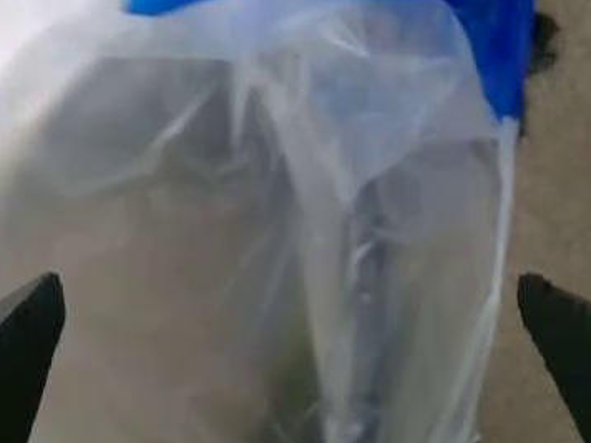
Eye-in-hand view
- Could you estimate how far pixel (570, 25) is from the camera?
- 44.5 centimetres
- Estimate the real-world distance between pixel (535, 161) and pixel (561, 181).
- 2.2 centimetres
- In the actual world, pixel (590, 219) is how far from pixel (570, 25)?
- 12.5 centimetres
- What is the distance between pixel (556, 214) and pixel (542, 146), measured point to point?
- 4.4 centimetres
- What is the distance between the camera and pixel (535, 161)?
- 42.1 centimetres
